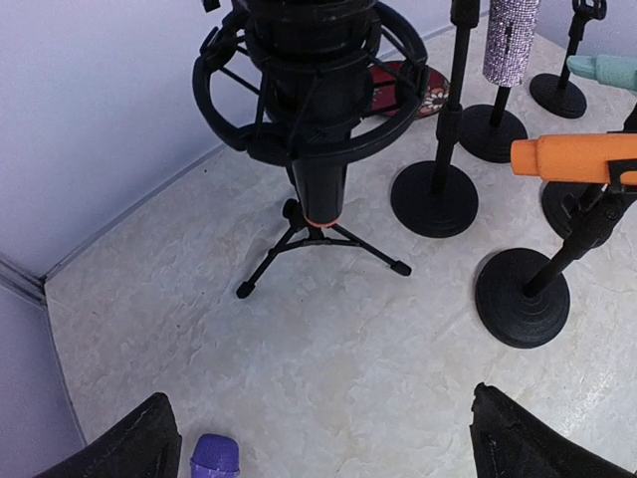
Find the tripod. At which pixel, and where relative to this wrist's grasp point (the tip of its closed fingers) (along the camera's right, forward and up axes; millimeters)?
(318, 237), offset (-2, 295, 53)

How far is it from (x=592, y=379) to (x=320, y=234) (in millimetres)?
351

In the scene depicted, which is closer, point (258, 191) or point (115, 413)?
point (115, 413)

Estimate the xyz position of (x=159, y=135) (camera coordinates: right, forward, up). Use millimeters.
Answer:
(-233, 463, 151)

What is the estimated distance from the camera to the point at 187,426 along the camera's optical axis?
325 mm

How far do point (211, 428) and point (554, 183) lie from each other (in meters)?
0.510

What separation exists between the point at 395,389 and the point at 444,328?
0.267 ft

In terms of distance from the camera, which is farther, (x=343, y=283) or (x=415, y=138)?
(x=415, y=138)

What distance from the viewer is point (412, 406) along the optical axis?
0.308m

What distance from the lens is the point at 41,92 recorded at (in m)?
0.306

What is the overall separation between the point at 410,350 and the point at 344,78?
0.289m

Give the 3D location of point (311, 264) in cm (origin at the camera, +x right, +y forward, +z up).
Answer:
(-1.0, 40.2, -2.8)

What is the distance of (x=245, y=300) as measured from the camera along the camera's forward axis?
1.283 feet

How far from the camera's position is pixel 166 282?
0.418 meters

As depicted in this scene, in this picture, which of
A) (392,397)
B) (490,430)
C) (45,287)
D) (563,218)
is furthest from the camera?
(45,287)

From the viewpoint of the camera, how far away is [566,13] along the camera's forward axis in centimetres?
55.7

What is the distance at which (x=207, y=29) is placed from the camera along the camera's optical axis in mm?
395

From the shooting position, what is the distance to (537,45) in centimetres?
57.9
